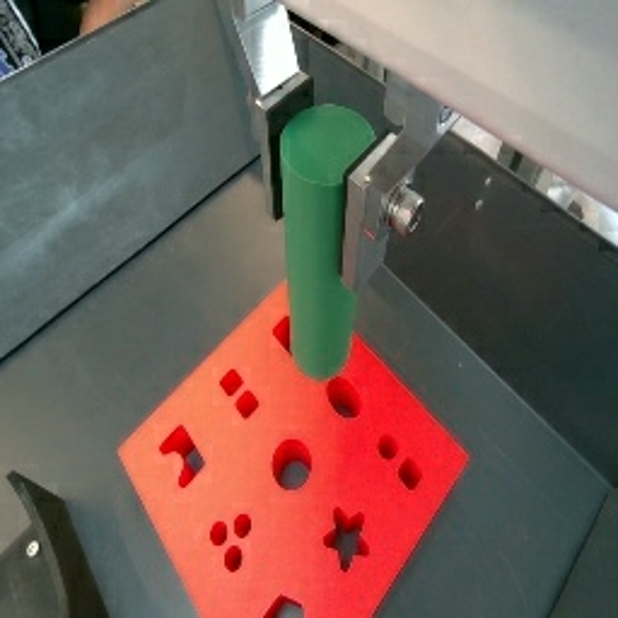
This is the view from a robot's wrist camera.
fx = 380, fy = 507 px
Of pixel (x=281, y=78) and pixel (x=71, y=136), the more remote from the camera is pixel (x=71, y=136).
The segment joining pixel (x=51, y=95) and pixel (x=534, y=580) has a length of 65.9 centimeters.
Pixel (x=508, y=418) and pixel (x=71, y=136) are 57.8 centimeters apart.
Taking depth into account, pixel (x=148, y=360) and pixel (x=208, y=129) are 27.2 centimeters apart.
Seen from the camera, pixel (x=534, y=580) lies at a depth of 33.3 centimeters.
Between pixel (x=508, y=418) and pixel (x=208, y=129), the nearer to the camera turns out to be pixel (x=508, y=418).
The estimated depth of pixel (x=51, y=95) from the camera is 46.6 centimeters.
